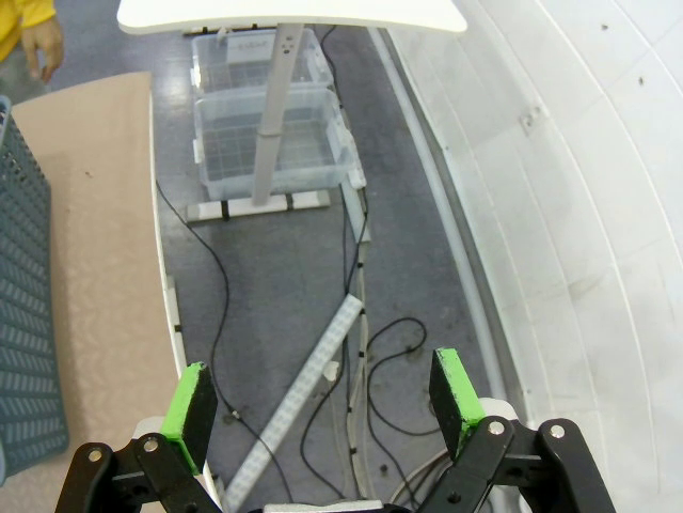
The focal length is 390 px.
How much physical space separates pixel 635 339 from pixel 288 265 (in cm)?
108.2

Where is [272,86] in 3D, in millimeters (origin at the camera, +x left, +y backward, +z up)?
(146, -758, 381)

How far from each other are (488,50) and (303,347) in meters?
1.175

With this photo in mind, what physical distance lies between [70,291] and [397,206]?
1.273m

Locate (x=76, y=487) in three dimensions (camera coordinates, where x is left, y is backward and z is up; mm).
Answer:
(63, -66, -53)

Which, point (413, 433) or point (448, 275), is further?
point (448, 275)

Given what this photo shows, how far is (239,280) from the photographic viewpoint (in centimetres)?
123.3

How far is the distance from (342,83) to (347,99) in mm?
101

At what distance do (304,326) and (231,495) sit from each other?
0.587 metres

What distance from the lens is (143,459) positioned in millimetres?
81

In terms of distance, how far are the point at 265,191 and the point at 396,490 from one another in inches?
41.82

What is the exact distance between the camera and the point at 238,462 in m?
1.049

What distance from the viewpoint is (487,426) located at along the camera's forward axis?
0.091 metres

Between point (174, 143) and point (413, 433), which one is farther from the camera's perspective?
point (174, 143)

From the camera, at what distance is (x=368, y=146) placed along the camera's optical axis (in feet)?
4.999

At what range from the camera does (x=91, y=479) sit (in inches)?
2.75

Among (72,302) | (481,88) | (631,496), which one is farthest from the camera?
(481,88)

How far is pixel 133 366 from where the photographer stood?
0.979ft

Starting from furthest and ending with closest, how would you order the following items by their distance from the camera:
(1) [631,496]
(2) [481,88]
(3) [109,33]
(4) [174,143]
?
(3) [109,33]
(4) [174,143]
(2) [481,88]
(1) [631,496]

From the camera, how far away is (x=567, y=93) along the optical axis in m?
0.882

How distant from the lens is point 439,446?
1.200 metres

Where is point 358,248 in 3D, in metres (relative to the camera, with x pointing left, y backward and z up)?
(-0.058, -1.361, 0.062)
